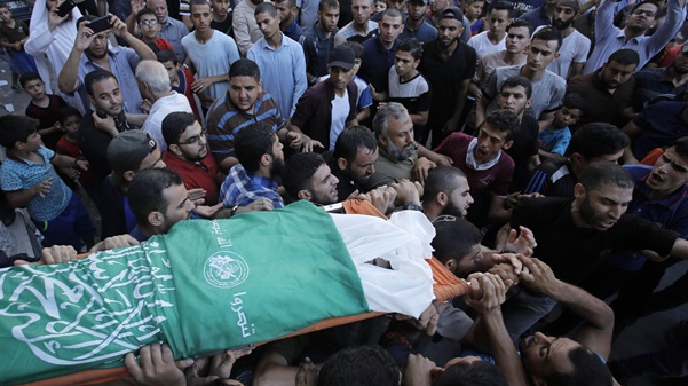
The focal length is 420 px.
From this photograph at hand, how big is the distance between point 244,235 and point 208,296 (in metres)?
0.33

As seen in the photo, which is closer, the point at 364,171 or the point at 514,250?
the point at 514,250

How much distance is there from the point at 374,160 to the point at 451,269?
103cm

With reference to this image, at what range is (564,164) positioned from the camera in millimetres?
3273

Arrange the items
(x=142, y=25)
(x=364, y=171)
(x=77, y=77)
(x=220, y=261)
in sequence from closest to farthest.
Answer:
(x=220, y=261) → (x=364, y=171) → (x=77, y=77) → (x=142, y=25)

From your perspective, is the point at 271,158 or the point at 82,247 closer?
the point at 271,158

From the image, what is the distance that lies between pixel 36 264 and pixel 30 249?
2.62 metres

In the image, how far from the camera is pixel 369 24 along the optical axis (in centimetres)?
541

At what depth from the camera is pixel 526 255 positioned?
2.35 metres

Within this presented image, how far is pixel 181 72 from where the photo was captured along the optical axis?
4.53 meters

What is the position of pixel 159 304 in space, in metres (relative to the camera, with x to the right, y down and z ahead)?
(-0.68, 0.41, 1.54)

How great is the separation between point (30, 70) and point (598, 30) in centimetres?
739

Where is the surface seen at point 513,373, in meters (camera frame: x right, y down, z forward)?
(0.81, 0.87, 2.05)

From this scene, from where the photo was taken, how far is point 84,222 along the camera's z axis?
12.2 feet

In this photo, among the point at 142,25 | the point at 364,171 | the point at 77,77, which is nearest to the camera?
the point at 364,171

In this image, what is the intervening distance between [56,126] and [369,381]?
4072mm

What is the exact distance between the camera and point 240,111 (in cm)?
354

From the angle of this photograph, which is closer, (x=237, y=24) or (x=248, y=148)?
(x=248, y=148)

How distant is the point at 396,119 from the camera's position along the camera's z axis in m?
3.21

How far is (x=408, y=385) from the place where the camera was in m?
1.88

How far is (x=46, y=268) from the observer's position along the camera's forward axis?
164 cm

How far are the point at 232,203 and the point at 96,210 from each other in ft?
8.72

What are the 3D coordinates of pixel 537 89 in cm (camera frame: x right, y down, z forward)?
(196, -104, 433)
